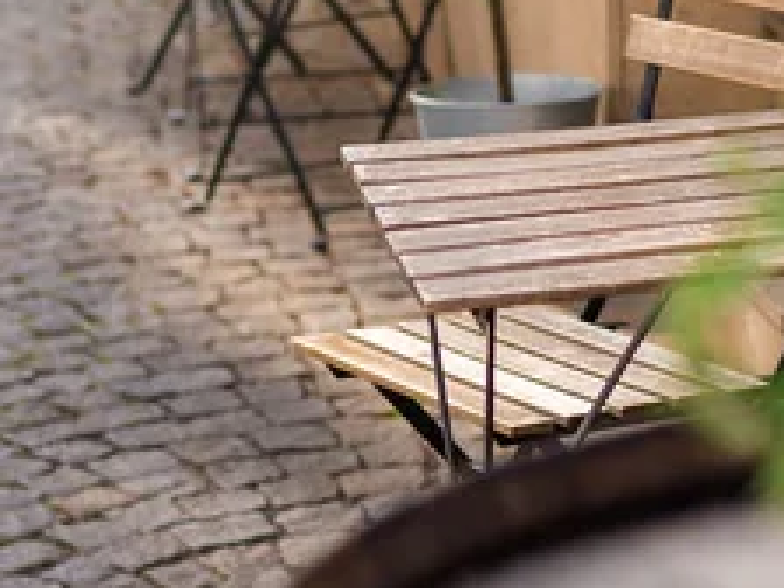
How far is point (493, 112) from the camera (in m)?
6.666
